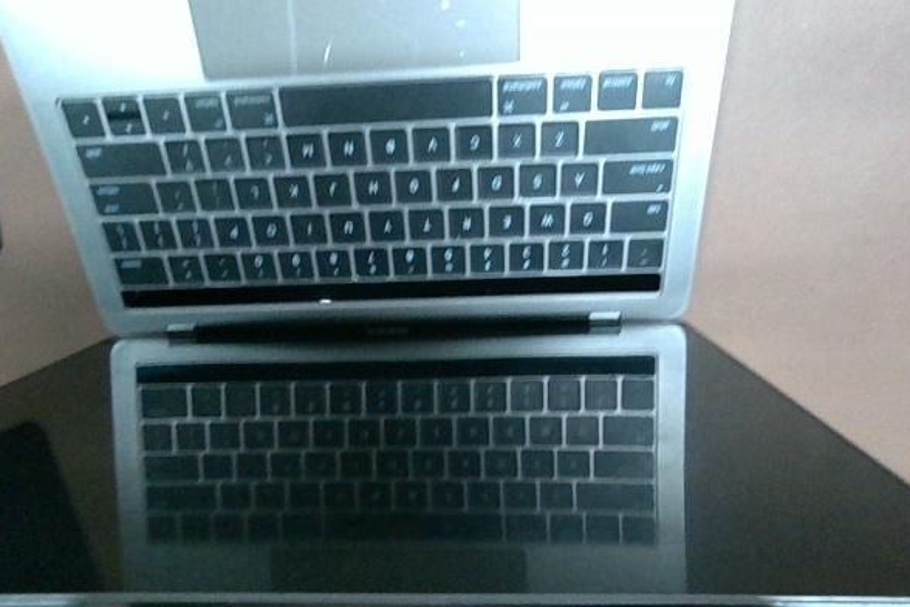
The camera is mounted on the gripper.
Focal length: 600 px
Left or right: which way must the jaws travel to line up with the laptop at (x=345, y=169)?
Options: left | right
left
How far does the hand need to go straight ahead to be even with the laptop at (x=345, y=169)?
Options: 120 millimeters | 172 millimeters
120 millimeters
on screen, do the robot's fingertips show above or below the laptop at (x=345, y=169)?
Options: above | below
below
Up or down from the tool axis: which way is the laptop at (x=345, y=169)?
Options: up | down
up
